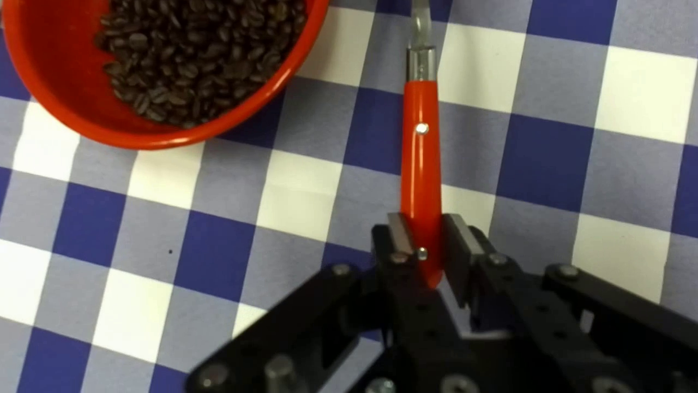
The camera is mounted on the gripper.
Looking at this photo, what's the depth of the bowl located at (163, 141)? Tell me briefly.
Estimated at 6.8 inches.
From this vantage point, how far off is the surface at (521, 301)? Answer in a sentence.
I'd estimate 4.0 inches.
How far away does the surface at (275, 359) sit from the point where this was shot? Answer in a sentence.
I'd say 3.3 inches.
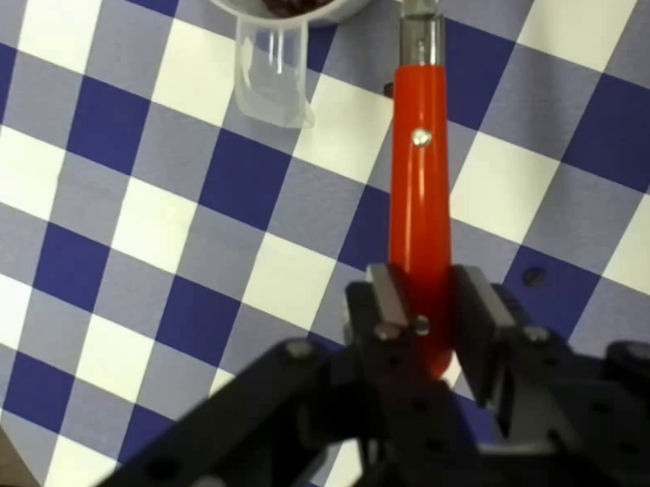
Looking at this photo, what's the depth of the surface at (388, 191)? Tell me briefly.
Estimated at 12.0 inches.
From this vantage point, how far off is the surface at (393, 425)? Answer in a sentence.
I'd estimate 3.7 inches.
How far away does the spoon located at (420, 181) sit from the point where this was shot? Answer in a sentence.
I'd say 6.7 inches.
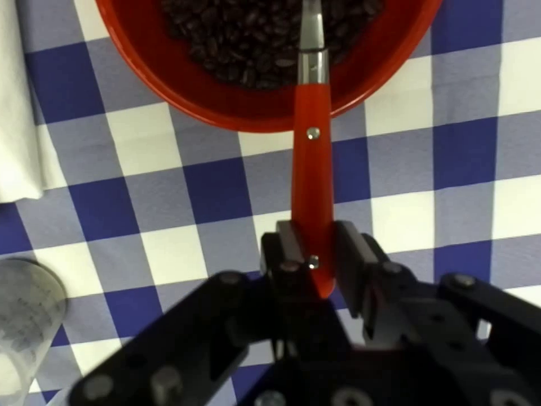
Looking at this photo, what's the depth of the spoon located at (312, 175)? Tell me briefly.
Estimated at 6.4 inches.
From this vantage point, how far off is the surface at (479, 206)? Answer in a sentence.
I'd estimate 11.5 inches.
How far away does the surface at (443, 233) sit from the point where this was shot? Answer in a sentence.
I'd say 11.7 inches.
